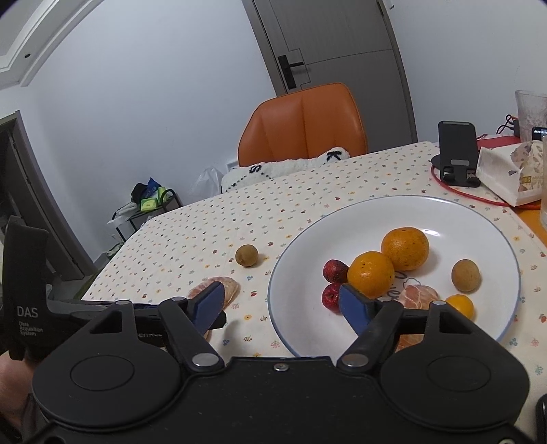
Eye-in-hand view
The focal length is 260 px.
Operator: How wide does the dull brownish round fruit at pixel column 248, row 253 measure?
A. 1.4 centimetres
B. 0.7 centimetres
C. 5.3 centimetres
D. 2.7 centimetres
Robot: D.
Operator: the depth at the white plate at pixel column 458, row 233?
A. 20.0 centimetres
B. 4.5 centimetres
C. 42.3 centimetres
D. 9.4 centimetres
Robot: A.
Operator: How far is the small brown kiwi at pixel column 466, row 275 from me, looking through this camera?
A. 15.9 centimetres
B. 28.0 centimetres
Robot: A.
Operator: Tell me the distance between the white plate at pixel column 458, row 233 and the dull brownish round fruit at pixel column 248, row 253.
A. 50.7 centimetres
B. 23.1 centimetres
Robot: B.
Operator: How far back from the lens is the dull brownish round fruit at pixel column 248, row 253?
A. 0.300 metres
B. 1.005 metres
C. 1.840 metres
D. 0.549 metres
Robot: A.
